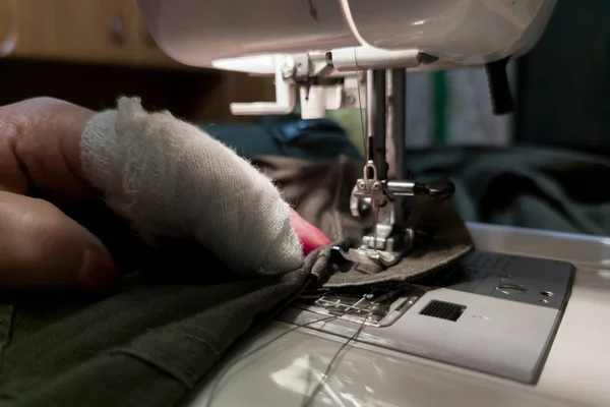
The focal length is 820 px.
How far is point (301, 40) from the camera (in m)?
0.230
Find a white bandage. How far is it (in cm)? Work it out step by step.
Location: (189, 187)
Edge pixels: (87, 126), (301, 258)
Apparent span = sqrt((301 - 87)^2 + (258 - 126)^2) = 251 px
Actual span: about 7.0 cm
Distance from the camera = focal length * actual span / apparent span = 820 * 7.0 / 251 = 22.9 cm
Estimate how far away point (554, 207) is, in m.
0.349
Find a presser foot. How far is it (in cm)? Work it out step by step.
Location: (379, 251)
Edge pixels: (345, 259), (413, 241)
Apparent span = sqrt((413 - 345)^2 + (259 - 241)^2) = 70 px
Actual span: about 2.2 cm
Distance from the camera = focal length * actual span / apparent span = 820 * 2.2 / 70 = 25.8 cm
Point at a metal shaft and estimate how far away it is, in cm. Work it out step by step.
Location: (398, 136)
Edge pixels: (395, 69), (400, 226)
Apparent span = sqrt((400 - 395)^2 + (226 - 69)^2) = 157 px
Actual span: about 5.0 cm
Distance from the camera = focal length * actual span / apparent span = 820 * 5.0 / 157 = 26.1 cm
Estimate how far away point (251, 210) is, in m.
0.227
